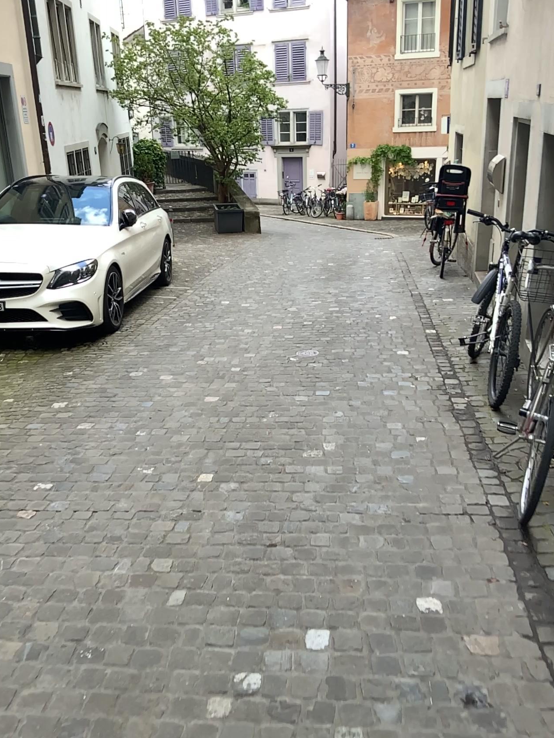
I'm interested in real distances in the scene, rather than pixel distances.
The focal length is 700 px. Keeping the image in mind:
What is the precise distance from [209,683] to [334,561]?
0.77 metres

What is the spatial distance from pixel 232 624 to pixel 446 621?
2.34ft

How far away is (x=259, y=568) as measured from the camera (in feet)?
8.77

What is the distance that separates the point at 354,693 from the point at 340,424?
7.01 feet

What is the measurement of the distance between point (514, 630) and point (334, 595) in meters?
0.61

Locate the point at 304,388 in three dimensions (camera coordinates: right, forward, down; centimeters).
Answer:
(19, 469, 13)

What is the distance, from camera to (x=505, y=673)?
6.90ft

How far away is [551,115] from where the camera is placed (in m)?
4.28

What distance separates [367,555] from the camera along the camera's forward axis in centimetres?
274

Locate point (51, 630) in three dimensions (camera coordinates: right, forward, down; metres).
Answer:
(-0.76, 2.34, 0.88)

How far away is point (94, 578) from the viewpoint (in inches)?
104

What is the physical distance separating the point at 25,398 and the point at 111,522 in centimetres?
208

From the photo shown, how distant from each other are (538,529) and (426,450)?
0.90 metres

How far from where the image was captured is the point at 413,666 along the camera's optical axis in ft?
7.01

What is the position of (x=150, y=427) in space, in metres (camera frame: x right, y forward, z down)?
(-0.75, 4.15, 0.35)

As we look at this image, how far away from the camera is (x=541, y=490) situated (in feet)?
9.57

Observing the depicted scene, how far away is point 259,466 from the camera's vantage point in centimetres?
357

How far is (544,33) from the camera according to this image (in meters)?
4.33
